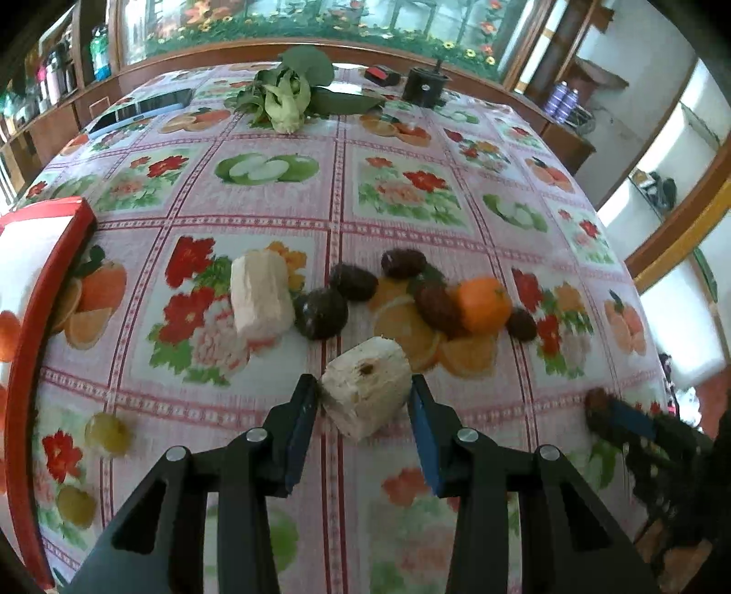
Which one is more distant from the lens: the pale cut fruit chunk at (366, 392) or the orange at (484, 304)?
orange
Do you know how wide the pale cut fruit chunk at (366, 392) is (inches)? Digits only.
1.7
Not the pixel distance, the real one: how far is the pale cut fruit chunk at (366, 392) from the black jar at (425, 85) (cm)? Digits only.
42.7
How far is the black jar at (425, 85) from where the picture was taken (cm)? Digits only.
31.1
